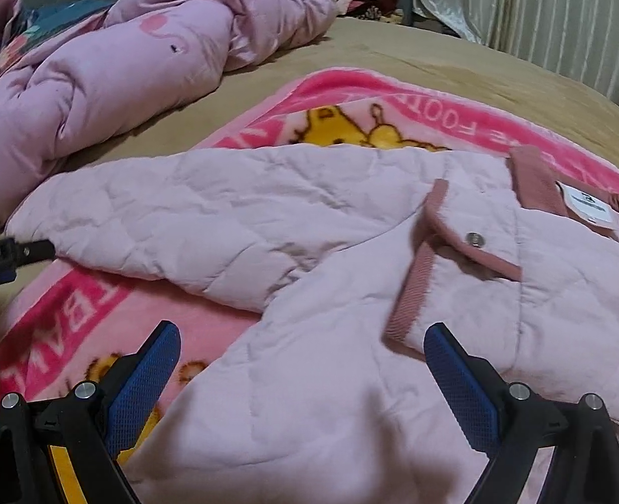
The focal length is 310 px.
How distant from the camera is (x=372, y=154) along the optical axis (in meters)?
0.279

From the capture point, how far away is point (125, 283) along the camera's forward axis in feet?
0.802

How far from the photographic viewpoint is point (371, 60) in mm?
668

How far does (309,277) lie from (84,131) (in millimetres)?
453

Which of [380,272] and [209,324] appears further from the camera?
[209,324]

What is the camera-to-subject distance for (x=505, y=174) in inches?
10.48

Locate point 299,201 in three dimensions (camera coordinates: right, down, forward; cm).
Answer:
(-0.8, -4.0, 24.4)

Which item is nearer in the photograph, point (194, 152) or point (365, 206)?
point (365, 206)

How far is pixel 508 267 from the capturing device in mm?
172

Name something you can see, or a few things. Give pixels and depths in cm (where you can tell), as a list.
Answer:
- bunched pink duvet (105, 62): 33.8 cm
- bright pink cartoon blanket (69, 313): 21.9 cm
- pale pink quilted jacket (355, 313): 17.3 cm
- white label (588, 205)

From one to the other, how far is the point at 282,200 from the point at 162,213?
111 mm

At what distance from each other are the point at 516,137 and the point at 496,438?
1.590 ft

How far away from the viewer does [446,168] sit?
272 mm

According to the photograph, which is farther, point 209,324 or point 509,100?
point 509,100

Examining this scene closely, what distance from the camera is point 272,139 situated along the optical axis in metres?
0.358

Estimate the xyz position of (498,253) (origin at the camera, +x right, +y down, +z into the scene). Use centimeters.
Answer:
(12.9, 0.2, 18.1)

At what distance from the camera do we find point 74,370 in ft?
0.599

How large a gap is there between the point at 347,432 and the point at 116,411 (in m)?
0.108
